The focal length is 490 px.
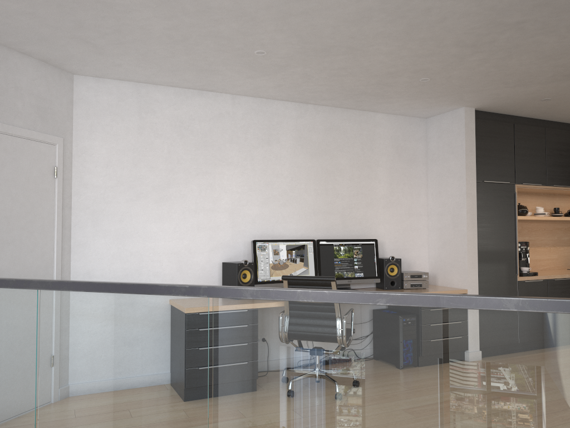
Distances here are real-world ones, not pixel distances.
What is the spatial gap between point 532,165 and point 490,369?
15.0 feet

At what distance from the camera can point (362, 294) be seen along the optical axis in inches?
78.1

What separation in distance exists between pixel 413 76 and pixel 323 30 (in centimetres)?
129

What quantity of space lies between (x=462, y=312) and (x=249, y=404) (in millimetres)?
985

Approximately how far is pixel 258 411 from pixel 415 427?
2.17ft

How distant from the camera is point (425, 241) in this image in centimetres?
577

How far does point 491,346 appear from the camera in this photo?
184cm

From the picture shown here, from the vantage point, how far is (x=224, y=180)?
474 centimetres

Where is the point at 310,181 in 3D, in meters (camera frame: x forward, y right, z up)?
(5.15, 0.26, 0.33)

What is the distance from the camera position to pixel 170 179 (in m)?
4.53

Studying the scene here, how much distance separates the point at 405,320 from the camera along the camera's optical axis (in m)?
1.94

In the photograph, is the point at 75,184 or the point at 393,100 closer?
the point at 75,184

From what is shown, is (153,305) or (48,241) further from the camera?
(48,241)

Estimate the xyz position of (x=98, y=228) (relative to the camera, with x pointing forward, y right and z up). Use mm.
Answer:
(4244, -1605, -127)

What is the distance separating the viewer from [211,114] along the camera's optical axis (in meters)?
4.72

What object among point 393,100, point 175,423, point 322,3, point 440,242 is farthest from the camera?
point 440,242

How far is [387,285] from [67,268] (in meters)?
3.11

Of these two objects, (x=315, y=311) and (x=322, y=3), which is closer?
(x=315, y=311)

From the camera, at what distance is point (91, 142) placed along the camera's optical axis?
4249 millimetres

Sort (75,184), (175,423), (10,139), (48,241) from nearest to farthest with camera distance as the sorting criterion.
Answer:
(175,423) < (10,139) < (48,241) < (75,184)

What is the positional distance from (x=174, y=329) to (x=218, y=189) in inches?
100

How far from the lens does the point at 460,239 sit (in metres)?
5.33

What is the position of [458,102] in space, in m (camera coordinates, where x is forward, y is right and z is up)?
(5.12, 1.80, 1.16)
